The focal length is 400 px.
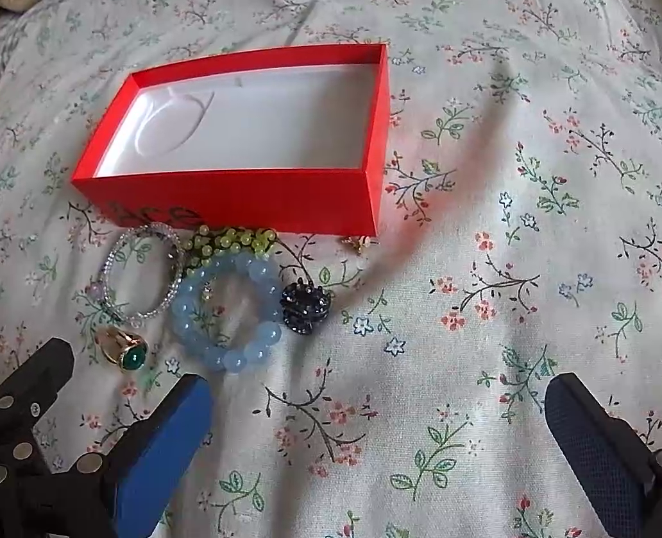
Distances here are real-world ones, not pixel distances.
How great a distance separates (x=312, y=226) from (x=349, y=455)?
11.6cm

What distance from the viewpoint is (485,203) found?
0.199m

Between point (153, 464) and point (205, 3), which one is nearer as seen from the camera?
point (153, 464)

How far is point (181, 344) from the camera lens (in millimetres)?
204

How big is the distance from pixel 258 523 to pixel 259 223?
15.3cm

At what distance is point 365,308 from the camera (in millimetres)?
189

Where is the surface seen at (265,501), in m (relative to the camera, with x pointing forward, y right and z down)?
(0.155, -0.032, 0.104)

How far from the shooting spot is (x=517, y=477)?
147mm

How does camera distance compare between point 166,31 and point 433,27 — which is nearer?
point 433,27

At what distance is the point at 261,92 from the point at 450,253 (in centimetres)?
14.6

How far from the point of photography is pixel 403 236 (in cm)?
20.6

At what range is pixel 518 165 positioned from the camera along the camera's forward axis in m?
0.210

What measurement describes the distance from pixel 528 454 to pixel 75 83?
1.684 ft

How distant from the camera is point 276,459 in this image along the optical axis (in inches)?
6.52

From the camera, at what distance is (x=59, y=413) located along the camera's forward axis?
18.8 cm

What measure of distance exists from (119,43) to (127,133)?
262 millimetres

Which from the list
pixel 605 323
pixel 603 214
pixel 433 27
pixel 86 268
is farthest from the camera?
pixel 433 27

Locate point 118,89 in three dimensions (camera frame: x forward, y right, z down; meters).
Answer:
(0.310, -0.209, -0.167)

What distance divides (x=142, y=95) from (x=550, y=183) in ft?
0.913

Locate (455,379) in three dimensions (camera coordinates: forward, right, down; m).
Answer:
(0.173, 0.057, 0.052)

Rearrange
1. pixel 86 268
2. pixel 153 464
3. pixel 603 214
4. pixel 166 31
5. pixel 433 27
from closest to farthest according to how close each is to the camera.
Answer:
pixel 153 464 < pixel 603 214 < pixel 86 268 < pixel 433 27 < pixel 166 31

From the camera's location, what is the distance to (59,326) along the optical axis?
21.9cm

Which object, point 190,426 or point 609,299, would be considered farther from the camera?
point 609,299
